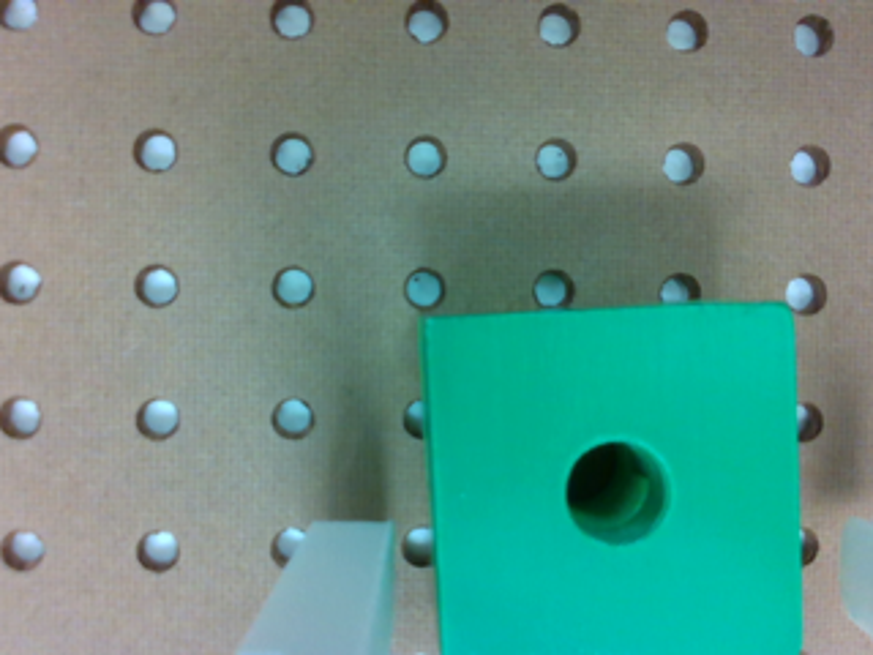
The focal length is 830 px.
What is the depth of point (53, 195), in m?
0.157
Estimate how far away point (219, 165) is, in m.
0.159
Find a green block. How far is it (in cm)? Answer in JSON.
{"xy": [615, 462], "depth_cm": 15.7}
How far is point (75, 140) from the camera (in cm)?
15.7
